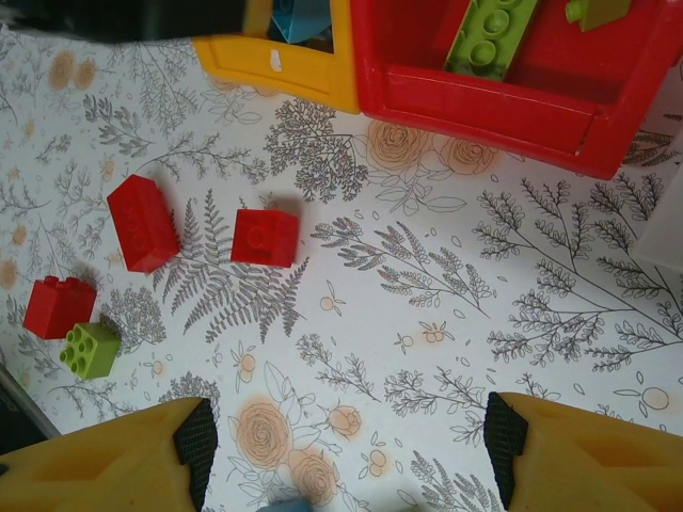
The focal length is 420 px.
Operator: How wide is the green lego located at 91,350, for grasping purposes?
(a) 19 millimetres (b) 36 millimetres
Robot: b
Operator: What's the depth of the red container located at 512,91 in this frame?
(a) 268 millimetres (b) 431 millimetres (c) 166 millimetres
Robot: c
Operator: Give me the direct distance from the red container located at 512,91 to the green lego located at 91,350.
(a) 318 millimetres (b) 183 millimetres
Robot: a
